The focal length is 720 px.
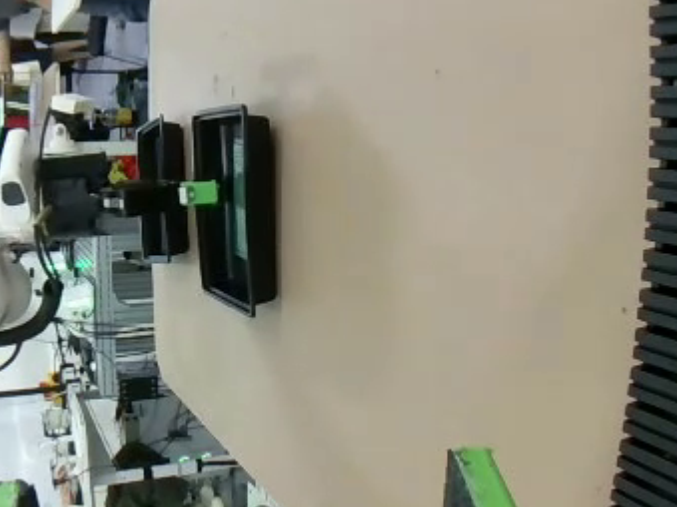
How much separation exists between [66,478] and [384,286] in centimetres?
231.0

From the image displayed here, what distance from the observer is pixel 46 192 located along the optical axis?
2.219 ft

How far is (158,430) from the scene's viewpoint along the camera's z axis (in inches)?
122.33

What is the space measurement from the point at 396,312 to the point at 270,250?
0.202 metres

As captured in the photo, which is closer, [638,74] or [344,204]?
[638,74]

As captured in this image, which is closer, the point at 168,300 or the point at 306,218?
the point at 306,218

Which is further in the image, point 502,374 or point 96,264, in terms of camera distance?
point 96,264

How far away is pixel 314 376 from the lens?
0.594 metres

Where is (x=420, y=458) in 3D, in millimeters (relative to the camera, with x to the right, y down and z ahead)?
(55, 132, 457)

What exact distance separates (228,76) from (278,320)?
0.265 m

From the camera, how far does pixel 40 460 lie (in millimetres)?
2505

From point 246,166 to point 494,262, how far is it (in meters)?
0.302

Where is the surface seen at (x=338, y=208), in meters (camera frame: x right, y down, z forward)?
(0.000, -0.034, 0.542)

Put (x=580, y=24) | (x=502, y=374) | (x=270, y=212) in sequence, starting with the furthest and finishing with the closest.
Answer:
1. (x=270, y=212)
2. (x=502, y=374)
3. (x=580, y=24)

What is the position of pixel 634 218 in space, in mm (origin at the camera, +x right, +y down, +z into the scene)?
(130, -16, 300)

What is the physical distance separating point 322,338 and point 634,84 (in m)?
0.345

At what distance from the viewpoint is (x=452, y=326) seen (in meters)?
0.423

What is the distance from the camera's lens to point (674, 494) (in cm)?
25.5

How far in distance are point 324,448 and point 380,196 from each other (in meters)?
0.222

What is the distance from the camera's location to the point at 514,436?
0.375 metres

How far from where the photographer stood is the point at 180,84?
888 mm

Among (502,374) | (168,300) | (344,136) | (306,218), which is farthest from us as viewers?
(168,300)

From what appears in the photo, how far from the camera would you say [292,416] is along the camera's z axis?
0.637 meters
